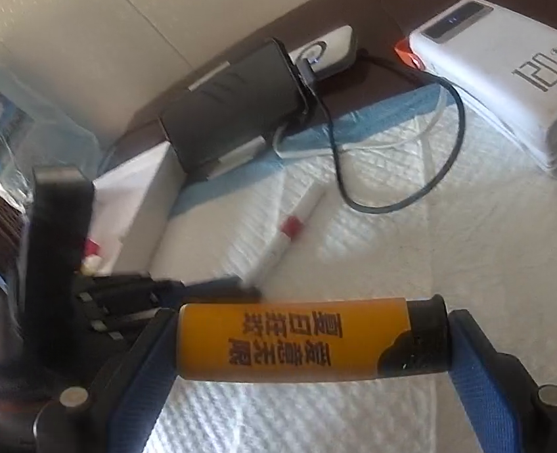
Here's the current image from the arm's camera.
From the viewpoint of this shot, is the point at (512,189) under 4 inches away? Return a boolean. false
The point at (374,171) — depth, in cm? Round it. 26 centimeters
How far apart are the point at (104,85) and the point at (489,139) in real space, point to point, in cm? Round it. 86 centimeters
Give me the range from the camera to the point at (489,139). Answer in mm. 215 millimeters
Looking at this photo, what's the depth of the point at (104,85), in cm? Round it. 84 centimeters
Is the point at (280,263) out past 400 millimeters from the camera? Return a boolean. false
